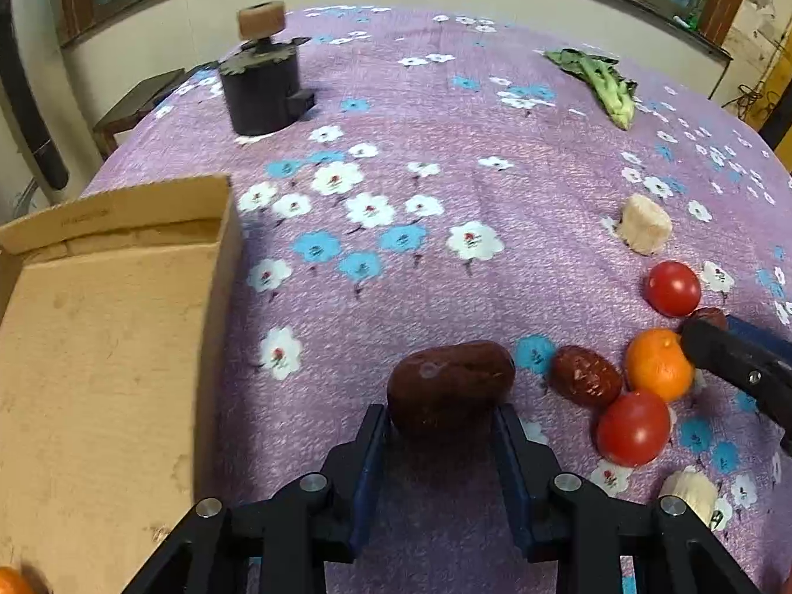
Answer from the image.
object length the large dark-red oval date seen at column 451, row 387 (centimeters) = 4.3
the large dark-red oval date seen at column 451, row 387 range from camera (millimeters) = 110
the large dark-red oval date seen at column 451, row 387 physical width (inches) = 1.1
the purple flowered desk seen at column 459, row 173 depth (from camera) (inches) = 7.7
